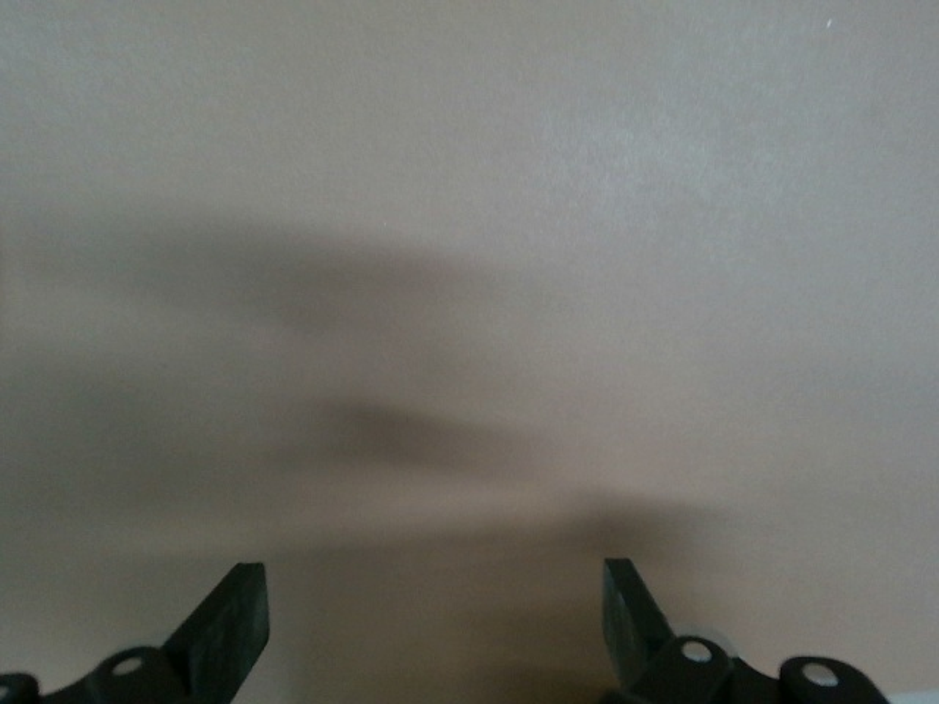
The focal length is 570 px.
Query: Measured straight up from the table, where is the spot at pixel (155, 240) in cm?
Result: It's 0.0 cm up.
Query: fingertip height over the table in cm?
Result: I'd estimate 11.8 cm.
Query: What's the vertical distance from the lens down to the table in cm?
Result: The camera is at 26.2 cm.
